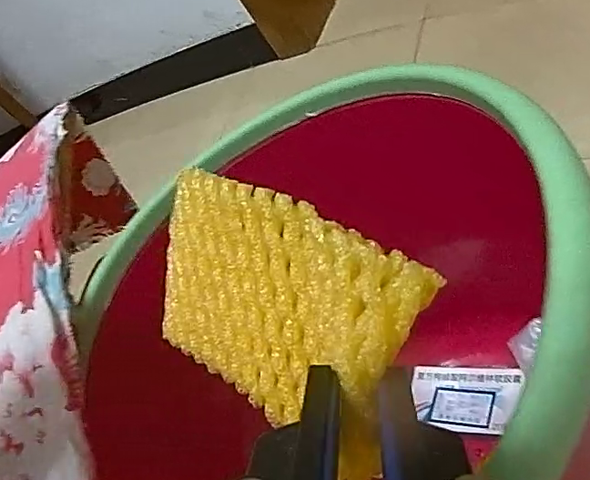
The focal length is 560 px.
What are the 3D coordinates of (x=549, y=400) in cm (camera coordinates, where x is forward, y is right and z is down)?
(12.1, 6.1, 3.9)

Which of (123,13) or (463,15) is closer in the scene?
(463,15)

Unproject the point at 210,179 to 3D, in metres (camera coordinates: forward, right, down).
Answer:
(0.149, -0.023, -0.016)

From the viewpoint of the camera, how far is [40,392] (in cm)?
21.9

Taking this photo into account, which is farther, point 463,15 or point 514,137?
point 463,15

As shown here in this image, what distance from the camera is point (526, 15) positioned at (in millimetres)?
1052

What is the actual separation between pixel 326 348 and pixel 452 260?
0.764 ft

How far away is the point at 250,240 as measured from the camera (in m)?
0.136

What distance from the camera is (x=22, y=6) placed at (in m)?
1.508

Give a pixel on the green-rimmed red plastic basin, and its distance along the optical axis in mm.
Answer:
[578,220], 138 mm

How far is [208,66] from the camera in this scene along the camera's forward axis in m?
1.548

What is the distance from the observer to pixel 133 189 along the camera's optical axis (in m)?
1.479

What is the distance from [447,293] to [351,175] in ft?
0.400

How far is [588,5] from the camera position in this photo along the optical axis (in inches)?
38.31

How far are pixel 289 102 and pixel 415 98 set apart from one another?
0.073 meters

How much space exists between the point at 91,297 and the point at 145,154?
53.00 inches

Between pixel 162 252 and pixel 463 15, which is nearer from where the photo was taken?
pixel 162 252

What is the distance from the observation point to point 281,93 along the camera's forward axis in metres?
1.351
